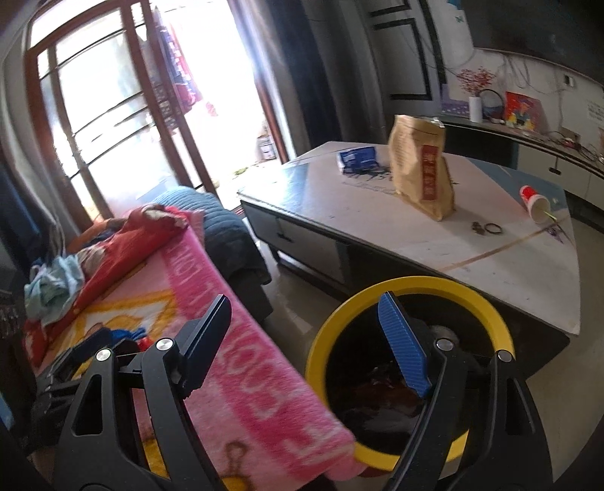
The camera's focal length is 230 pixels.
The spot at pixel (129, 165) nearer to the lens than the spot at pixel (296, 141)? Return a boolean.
True

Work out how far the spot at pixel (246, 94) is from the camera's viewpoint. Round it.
~7 ft.

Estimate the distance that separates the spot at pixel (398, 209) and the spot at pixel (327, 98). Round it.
~5 ft.

